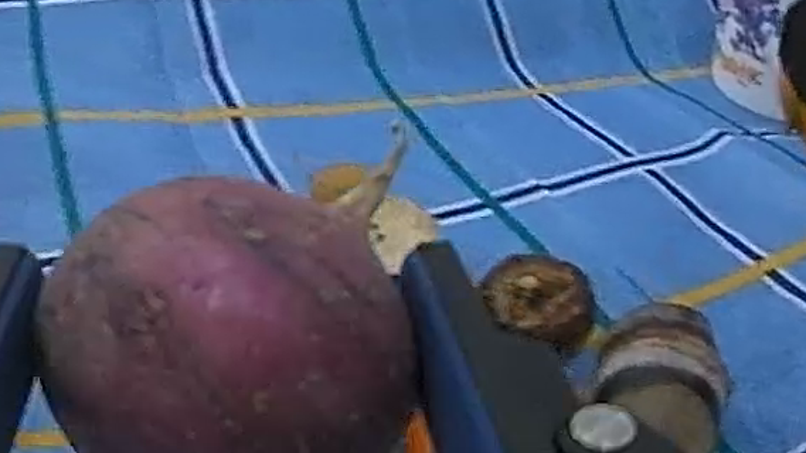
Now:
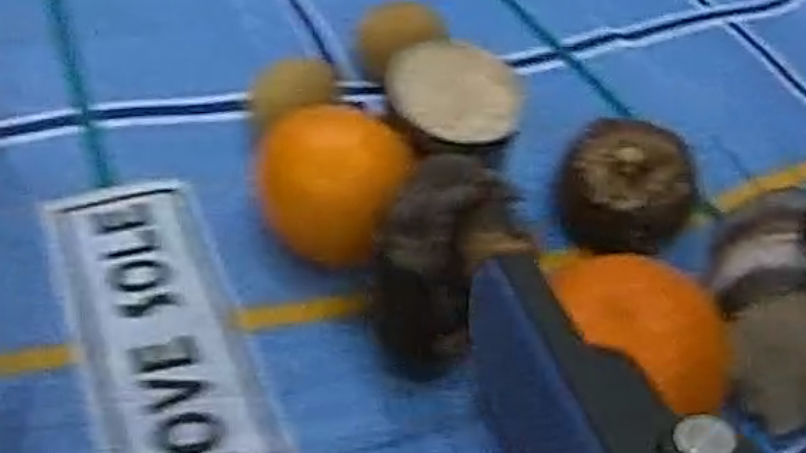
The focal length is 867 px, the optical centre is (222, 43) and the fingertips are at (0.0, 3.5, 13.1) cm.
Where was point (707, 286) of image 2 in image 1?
[590, 384]
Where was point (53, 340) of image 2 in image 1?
[50, 426]
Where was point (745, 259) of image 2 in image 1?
[619, 360]
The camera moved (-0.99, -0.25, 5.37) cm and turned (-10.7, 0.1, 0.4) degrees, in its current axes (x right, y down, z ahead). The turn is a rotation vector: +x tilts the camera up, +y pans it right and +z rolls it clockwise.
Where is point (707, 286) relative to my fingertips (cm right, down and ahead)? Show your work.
Same point in image 1: (590, 384)
Lens distortion: too large to triangulate
Depth by eye ~ 16.7 cm
Right of the camera ~ 10.9 cm
Down from the camera ~ 5.4 cm
Offset = (right, down, depth) - fingertips = (10.9, 5.4, 16.7) - (0.0, 3.5, 13.1) = (10.9, 1.9, 3.6) cm
Between the fingers? no
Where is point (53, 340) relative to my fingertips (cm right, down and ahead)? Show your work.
Same point in image 1: (50, 426)
Lens distortion: too large to triangulate
Depth by eye ~ 18.3 cm
Right of the camera ~ -3.8 cm
Down from the camera ~ 6.6 cm
Offset = (right, down, depth) - fingertips = (-3.8, 6.6, 18.3) - (0.0, 3.5, 13.1) = (-3.8, 3.1, 5.2) cm
Between the fingers? no
